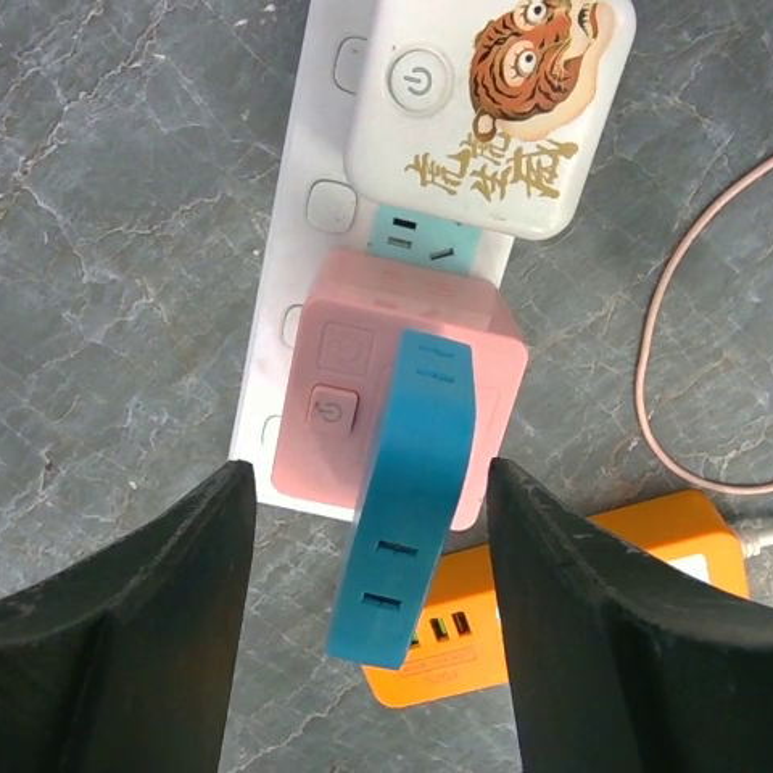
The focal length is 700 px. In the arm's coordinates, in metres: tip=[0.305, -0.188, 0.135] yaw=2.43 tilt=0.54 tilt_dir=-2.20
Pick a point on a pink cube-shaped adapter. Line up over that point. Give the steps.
Pink cube-shaped adapter: at (345, 348)
Spot straight below the gripper: (369, 475)
Gap right in the image ~ -0.009 m
Gap up in the image ~ 0.018 m
Image right, in the arm's axes = (cos(yaw), sin(yaw)) = (cos(2.43), sin(2.43)) = (-0.757, 0.653)
Image up, in the arm's axes = (-sin(yaw), cos(yaw)) = (-0.653, -0.757)
Move = gap right * image right + gap up * image up = -0.009 * (-0.757, 0.653) + 0.018 * (-0.653, -0.757) = (-0.005, -0.020) m
Target = tip + move = (0.305, -0.188) + (-0.005, -0.020) = (0.300, -0.208) m
Length of the move = sqrt((-0.005)**2 + (-0.020)**2) = 0.021 m
Lined up already (within 0.02 m)? 0.021 >= 0.02, so no
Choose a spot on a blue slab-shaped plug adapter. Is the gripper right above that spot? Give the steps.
Blue slab-shaped plug adapter: at (408, 485)
Spot straight below the gripper: (369, 475)
Gap right in the image ~ 0.008 m
Gap up in the image ~ 0.011 m
Image right, in the arm's axes = (cos(yaw), sin(yaw)) = (cos(2.43), sin(2.43)) = (-0.757, 0.653)
Image up, in the arm's axes = (-sin(yaw), cos(yaw)) = (-0.653, -0.757)
Move = gap right * image right + gap up * image up = 0.008 * (-0.757, 0.653) + 0.011 * (-0.653, -0.757) = (-0.013, -0.003) m
Target = tip + move = (0.305, -0.188) + (-0.013, -0.003) = (0.292, -0.191) m
Length of the move = sqrt((-0.013)**2 + (-0.003)**2) = 0.013 m
Lined up (within 0.02 m)? 0.013 < 0.02, so yes
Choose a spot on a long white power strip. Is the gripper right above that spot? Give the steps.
Long white power strip: at (306, 211)
Spot straight below the gripper: (369, 475)
Gap right in the image ~ -0.025 m
Gap up in the image ~ 0.046 m
Image right, in the arm's axes = (cos(yaw), sin(yaw)) = (cos(2.43), sin(2.43)) = (-0.757, 0.653)
Image up, in the arm's axes = (-sin(yaw), cos(yaw)) = (-0.653, -0.757)
Move = gap right * image right + gap up * image up = -0.025 * (-0.757, 0.653) + 0.046 * (-0.653, -0.757) = (-0.011, -0.051) m
Target = tip + move = (0.305, -0.188) + (-0.011, -0.051) = (0.294, -0.239) m
Length of the move = sqrt((-0.011)**2 + (-0.051)**2) = 0.052 m
Lined up (within 0.02 m)? 0.052 >= 0.02, so no
